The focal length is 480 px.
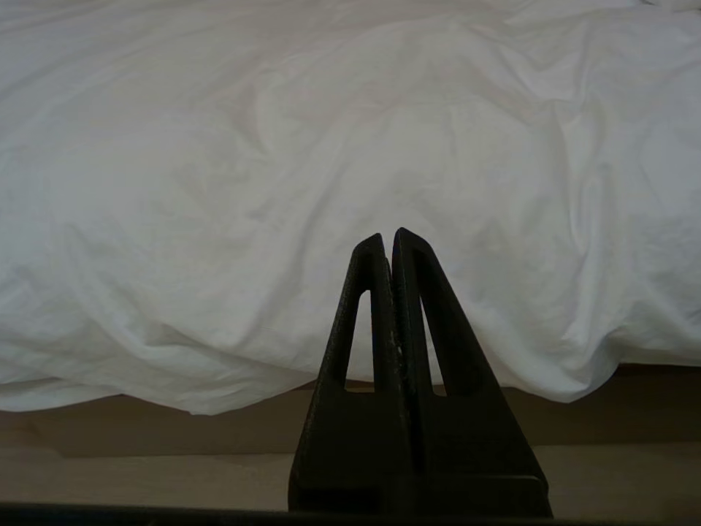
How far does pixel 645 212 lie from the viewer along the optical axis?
392mm

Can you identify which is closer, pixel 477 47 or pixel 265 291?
pixel 265 291

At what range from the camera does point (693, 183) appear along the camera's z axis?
0.392 meters

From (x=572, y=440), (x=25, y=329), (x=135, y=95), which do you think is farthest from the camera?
(x=572, y=440)

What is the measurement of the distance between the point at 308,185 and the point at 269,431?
0.541m

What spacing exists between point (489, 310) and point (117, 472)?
79.5cm

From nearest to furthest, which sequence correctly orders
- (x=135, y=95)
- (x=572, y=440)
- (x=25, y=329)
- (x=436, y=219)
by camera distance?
1. (x=436, y=219)
2. (x=25, y=329)
3. (x=135, y=95)
4. (x=572, y=440)

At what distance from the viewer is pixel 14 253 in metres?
0.439

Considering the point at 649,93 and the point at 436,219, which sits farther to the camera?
the point at 649,93

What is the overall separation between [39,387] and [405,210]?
1.674ft

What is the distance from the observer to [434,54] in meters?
0.551

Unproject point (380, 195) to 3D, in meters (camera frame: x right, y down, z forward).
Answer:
(0.026, -0.059, 0.414)

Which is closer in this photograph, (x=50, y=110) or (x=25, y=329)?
(x=25, y=329)

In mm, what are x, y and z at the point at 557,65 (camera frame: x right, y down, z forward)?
(223, -213, 511)

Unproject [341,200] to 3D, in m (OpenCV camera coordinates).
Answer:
(-0.008, -0.055, 0.418)

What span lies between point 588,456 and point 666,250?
1.814ft

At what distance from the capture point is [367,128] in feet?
1.453

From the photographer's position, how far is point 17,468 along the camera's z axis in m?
0.893

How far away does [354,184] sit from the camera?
1.376 ft

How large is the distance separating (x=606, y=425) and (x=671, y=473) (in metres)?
0.129

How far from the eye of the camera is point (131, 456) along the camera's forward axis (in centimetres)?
88.5

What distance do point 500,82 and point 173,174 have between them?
0.347 meters

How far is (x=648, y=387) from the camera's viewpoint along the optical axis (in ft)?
2.299
